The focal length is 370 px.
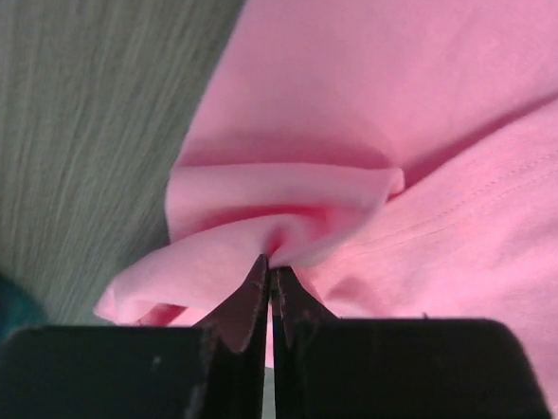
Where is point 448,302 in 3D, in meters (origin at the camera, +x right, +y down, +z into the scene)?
(0.075, 0.041, 0.162)

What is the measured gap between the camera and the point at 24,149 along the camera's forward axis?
0.687ft

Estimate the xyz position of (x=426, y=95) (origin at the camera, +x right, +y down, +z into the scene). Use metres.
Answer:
(0.049, -0.038, 0.124)

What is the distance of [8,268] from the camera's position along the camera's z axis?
1.007ft

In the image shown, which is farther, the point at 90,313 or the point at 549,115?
the point at 90,313

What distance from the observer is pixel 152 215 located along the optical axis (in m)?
0.209

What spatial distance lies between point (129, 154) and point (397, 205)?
0.131m

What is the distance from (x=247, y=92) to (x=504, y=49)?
0.086 metres

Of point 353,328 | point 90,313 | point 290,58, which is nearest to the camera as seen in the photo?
point 353,328

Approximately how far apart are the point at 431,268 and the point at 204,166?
0.108 meters

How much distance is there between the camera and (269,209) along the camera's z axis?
0.508ft

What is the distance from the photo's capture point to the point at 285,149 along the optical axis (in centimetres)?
15.2

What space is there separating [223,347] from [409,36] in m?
0.113

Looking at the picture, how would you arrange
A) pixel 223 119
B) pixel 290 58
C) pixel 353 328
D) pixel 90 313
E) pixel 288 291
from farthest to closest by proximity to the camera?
pixel 90 313 > pixel 223 119 > pixel 290 58 > pixel 288 291 > pixel 353 328

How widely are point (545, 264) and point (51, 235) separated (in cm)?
28.2

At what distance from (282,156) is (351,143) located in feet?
0.095

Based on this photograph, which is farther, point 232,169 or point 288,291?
point 232,169

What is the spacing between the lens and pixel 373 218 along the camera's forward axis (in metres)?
0.141

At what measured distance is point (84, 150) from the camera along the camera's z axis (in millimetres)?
195

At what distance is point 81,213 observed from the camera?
0.229 metres

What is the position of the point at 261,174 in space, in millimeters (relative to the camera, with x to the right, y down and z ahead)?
(-7, -14, 150)

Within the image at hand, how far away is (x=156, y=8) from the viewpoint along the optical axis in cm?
13.8

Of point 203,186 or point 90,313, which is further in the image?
point 90,313
